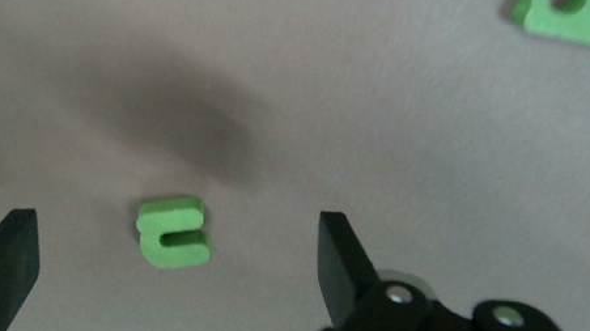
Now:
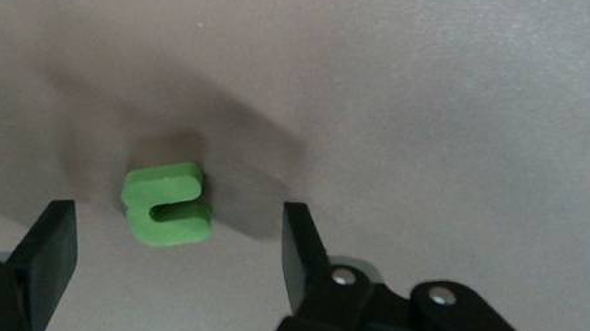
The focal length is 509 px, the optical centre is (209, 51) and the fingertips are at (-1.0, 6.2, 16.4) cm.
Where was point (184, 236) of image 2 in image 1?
[187, 260]
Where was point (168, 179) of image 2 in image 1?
[175, 211]
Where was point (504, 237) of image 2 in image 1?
[453, 267]
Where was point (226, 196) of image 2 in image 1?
[224, 227]
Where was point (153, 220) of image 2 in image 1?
[162, 245]
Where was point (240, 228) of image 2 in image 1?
[233, 254]
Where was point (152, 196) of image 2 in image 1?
[162, 225]
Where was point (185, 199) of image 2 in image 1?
[189, 228]
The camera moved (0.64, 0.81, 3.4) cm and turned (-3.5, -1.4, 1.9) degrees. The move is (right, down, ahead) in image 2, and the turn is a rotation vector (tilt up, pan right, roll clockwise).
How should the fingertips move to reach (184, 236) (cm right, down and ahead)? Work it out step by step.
Same point in image 1: (187, 260)
Lens distortion: small
With the camera's turn undone = (187, 260) rotated by (3.5, 1.4, -1.9) degrees = (206, 225)
Shift in x = 206 - 184 = 22 px
Pixels from centre = 206 - 209 = -3 px
Depth = (focal length * move right - pixels from centre * move ahead) / shift = (509 * 0.64 - (-3) * 3.4) / 22 = (325.76 - (-10.2)) / 22 = 335.96 / 22 = 15.3 cm
Right of the camera = (x - centre x) * depth / focal length = (184 - 209) * 15.3 / 509 = -0.8 cm
Down from the camera = (y - centre y) * depth / focal length = (236 - 51) * 15.3 / 509 = 5.6 cm
From the fingertips = (right, down, depth) - fingertips = (-0.8, 5.6, 15.3) - (-1.0, 6.2, 16.4) = (0.2, -0.6, -1.1) cm
Between the fingers? yes
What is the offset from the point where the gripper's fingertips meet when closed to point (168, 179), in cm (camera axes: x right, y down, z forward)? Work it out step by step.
Same point in image 1: (175, 211)
Lens distortion: small
With the camera's turn undone = (175, 211) rotated by (3.5, 1.4, -1.9) degrees = (193, 178)
Shift in x = 193 - 168 = 25 px
Pixels from centre = 193 - 209 = -16 px
Depth = (focal length * move right - pixels from centre * move ahead) / shift = (509 * 0.64 - (-16) * 3.4) / 25 = (325.76 - (-54.4)) / 25 = 380.16 / 25 = 15.2 cm
Right of the camera = (x - centre x) * depth / focal length = (168 - 209) * 15.2 / 509 = -1.2 cm
Down from the camera = (y - centre y) * depth / focal length = (179 - 51) * 15.2 / 509 = 3.8 cm
From the fingertips = (right, down, depth) - fingertips = (-1.2, 3.8, 15.2) - (-1.0, 6.2, 16.4) = (-0.2, -2.4, -1.2) cm
Between the fingers? no
